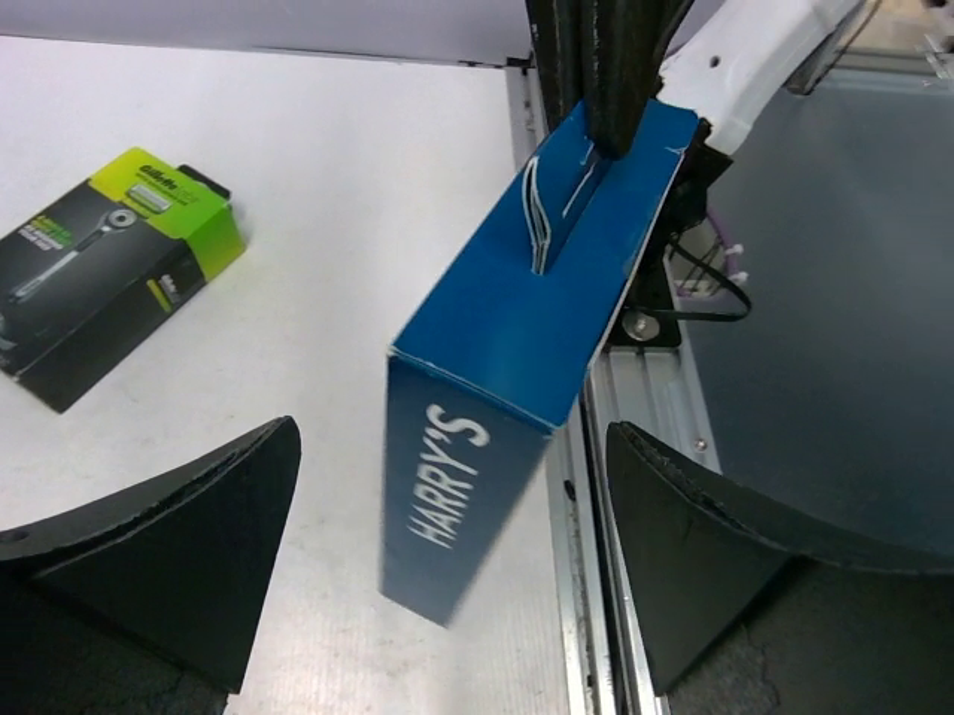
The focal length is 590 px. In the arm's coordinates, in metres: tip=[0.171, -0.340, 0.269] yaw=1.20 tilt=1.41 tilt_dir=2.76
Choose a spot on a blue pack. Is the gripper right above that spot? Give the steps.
Blue pack: pixel (488, 364)
Going straight down, the gripper lands at: (454, 431)
Error right in the image ≈ 0.004 m
Error up in the image ≈ -0.006 m, after correcting for the viewing angle (in raw pixels, the point is above the landing spot)
Image right, in the arm's axes = (cos(yaw), sin(yaw)) = (cos(1.20), sin(1.20)) = (0.362, 0.932)
Image up, in the arm's axes = (-sin(yaw), cos(yaw)) = (-0.932, 0.362)
Move = error right × image right + error up × image up = 0.004 × (0.362, 0.932) + (-0.006) × (-0.932, 0.362) = (0.007, 0.002) m
New position = tip + move = (0.171, -0.340) + (0.007, 0.002) = (0.178, -0.338) m
Distance to move = √(0.007² + 0.002²) = 0.007 m
Lined up (within 0.02 m)? 0.007 < 0.02, so yes
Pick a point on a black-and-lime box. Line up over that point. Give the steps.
Black-and-lime box: pixel (111, 259)
Going straight down, the gripper lands at: (454, 431)
Error right in the image ≈ -0.232 m
Error up in the image ≈ 0.194 m
Image right, in the arm's axes = (cos(yaw), sin(yaw)) = (cos(1.20), sin(1.20)) = (0.362, 0.932)
Image up, in the arm's axes = (-sin(yaw), cos(yaw)) = (-0.932, 0.362)
Move = error right × image right + error up × image up = -0.232 × (0.362, 0.932) + 0.194 × (-0.932, 0.362) = (-0.265, -0.146) m
New position = tip + move = (0.171, -0.340) + (-0.265, -0.146) = (-0.094, -0.486) m
Distance to move = √((-0.265)² + (-0.146)²) = 0.303 m
Lined up already (within 0.02 m)? 0.303 ≥ 0.02, so no
